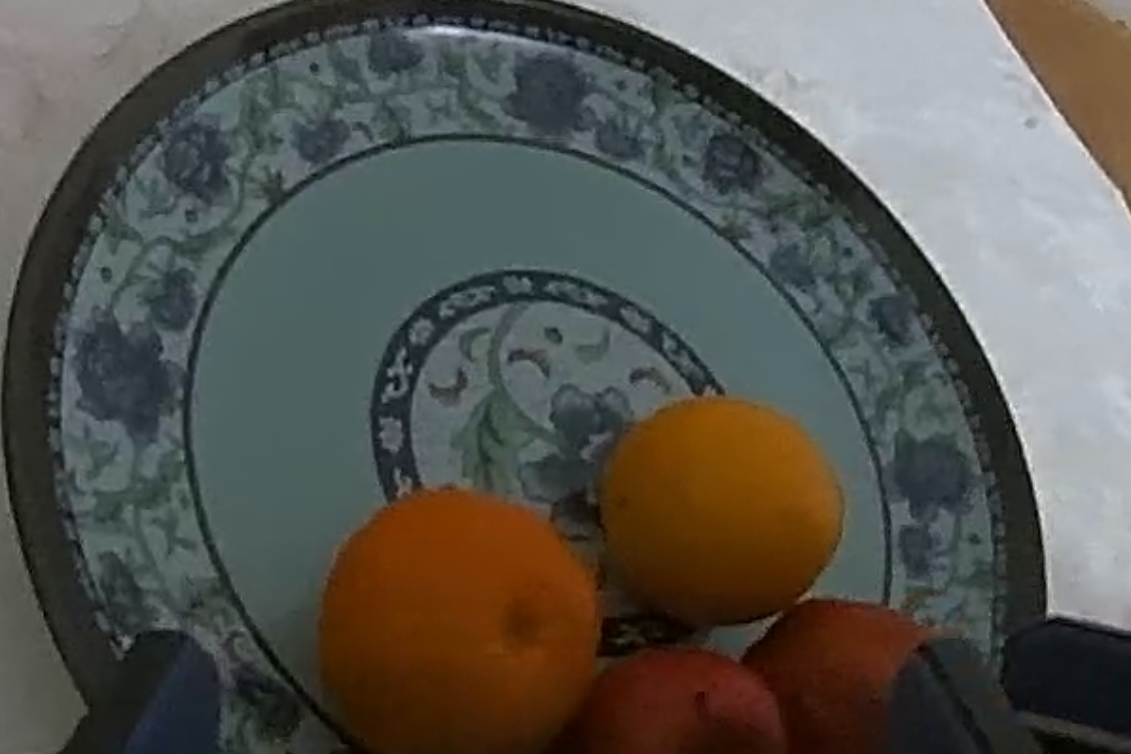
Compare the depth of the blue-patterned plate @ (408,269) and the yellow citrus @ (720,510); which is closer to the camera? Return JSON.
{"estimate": "yellow citrus"}
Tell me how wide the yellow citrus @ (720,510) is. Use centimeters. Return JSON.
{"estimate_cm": 3.7}
